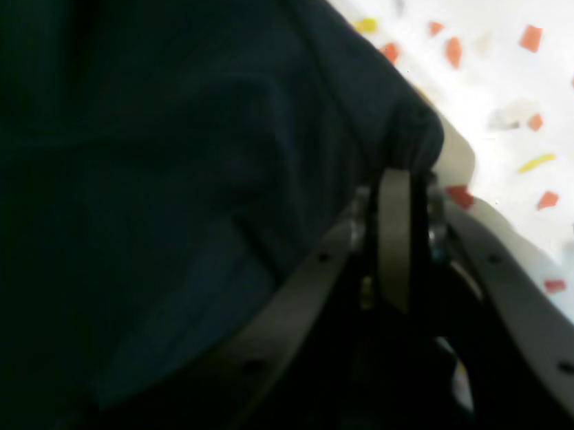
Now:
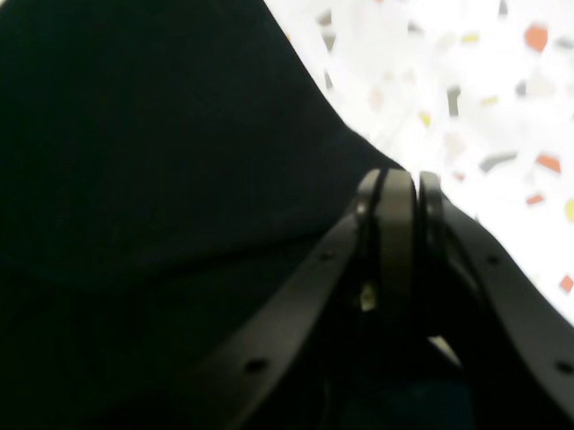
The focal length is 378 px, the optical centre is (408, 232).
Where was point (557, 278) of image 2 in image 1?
[517, 33]
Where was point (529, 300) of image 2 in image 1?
on the gripper
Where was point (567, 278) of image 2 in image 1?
[531, 29]
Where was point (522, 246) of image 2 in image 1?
[460, 4]
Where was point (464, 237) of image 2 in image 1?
on the gripper
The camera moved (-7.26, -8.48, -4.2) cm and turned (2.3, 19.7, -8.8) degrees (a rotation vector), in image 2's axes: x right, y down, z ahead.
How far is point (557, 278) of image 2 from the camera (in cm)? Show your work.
Same point in image 1: (517, 33)
Lens distortion: small
With the camera's turn undone = (517, 33) rotated by (-2.3, -19.7, 8.8) degrees = (410, 69)
Shift in y = 69 - 278 = -209 px
Pixels from centre = 69 - 232 = -163 px
Depth = (focal length * move down - pixels from centre * move ahead) / shift = (378 * (-8.48) - (-163) * (-4.2)) / (-209) = (-3205.44 - 684.6) / (-209) = -3890.04 / (-209) = 18.6 cm
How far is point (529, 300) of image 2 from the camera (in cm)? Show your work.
Same point in image 1: it moves with the camera, so can't triangulate
Depth ≈ 7.2 cm
